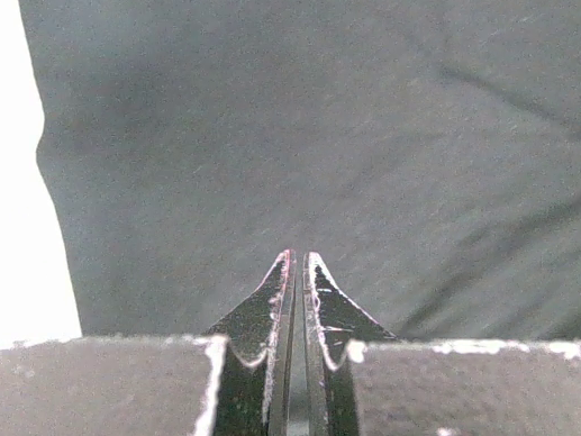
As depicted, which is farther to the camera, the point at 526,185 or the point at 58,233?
the point at 526,185

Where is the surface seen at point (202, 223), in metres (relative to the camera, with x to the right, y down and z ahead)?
(-0.045, 0.003, 0.226)

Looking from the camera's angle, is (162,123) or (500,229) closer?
(162,123)

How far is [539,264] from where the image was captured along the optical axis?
0.26 m

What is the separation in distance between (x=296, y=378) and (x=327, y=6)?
19.2 cm

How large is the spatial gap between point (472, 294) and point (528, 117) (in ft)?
0.35

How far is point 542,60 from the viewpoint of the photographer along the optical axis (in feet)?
0.74

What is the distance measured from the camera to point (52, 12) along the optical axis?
0.616ft

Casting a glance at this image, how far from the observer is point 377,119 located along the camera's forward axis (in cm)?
21.9

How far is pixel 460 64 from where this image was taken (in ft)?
0.72

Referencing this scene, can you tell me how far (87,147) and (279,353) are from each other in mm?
171

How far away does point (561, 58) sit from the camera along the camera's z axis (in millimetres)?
226

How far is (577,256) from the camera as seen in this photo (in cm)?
26.7

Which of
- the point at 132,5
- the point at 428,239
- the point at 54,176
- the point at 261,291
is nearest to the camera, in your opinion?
the point at 261,291

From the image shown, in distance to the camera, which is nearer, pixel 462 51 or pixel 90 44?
pixel 90 44

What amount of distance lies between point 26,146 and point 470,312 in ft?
0.84

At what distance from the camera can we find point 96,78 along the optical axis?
7.79 inches

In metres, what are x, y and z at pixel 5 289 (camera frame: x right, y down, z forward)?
(-0.145, 0.036, 0.226)

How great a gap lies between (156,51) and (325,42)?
77 mm

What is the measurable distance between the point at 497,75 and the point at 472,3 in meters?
0.04

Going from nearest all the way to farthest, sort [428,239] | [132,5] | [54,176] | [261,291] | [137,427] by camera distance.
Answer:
1. [137,427]
2. [261,291]
3. [132,5]
4. [54,176]
5. [428,239]

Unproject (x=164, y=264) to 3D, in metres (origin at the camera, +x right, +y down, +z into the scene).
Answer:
(-0.065, 0.024, 0.230)

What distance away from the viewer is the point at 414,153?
0.747 ft
